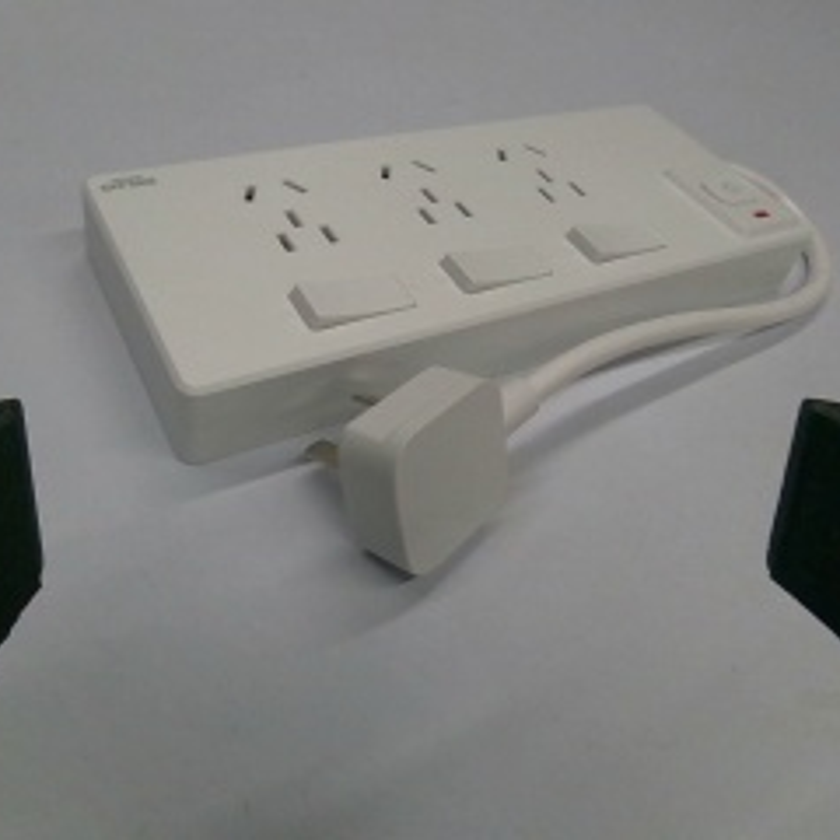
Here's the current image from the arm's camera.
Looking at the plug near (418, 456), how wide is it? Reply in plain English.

I'd estimate 1.6 inches.

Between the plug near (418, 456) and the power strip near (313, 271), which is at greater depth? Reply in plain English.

The power strip, it's more distant.

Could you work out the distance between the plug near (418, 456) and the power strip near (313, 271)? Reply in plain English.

About 2.7 inches.

